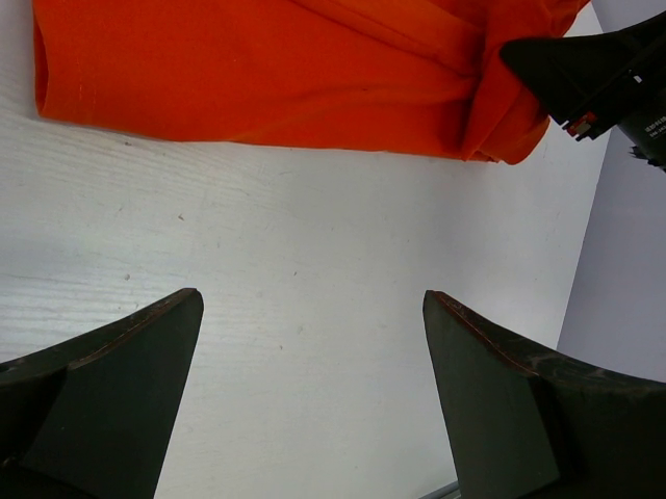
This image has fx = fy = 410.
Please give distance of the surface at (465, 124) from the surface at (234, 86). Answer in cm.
approx. 22.8 centimetres
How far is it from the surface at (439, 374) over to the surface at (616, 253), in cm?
approx. 82.1 centimetres
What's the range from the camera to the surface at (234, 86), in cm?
approx. 23.2 centimetres
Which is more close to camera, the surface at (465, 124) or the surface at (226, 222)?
the surface at (226, 222)
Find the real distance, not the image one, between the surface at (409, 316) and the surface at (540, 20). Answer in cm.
approx. 27.3 centimetres
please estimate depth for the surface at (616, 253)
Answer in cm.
approx. 76.5 centimetres
